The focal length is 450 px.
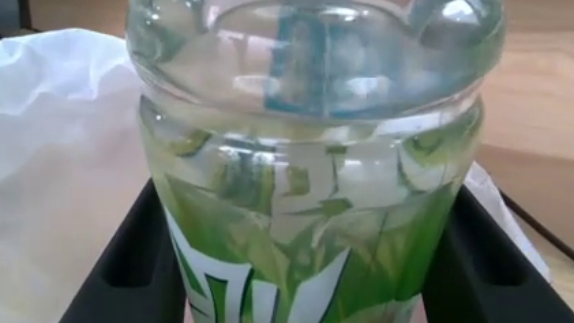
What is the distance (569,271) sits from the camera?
0.261 meters

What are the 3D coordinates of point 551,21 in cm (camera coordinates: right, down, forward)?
(19.1, -10.2, 33.5)

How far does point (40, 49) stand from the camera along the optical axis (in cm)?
19.0

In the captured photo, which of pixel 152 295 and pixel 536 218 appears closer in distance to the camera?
pixel 152 295

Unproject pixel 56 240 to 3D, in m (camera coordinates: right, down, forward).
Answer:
(-0.118, 0.041, 0.225)

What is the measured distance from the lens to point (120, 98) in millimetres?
207

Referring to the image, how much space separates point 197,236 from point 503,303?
54 mm

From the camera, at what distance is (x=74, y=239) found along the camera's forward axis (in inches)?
9.04

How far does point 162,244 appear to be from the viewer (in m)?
0.091

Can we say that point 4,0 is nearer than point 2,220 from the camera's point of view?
No

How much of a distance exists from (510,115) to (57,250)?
34.7cm

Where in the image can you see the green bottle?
[312,225]

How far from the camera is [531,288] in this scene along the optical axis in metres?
0.082

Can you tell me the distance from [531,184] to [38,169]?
1.073 feet

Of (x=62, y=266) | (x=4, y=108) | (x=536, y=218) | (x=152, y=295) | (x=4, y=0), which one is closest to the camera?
(x=152, y=295)

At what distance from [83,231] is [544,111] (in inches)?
13.61

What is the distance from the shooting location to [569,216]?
12.07 inches

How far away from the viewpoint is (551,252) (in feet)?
0.908
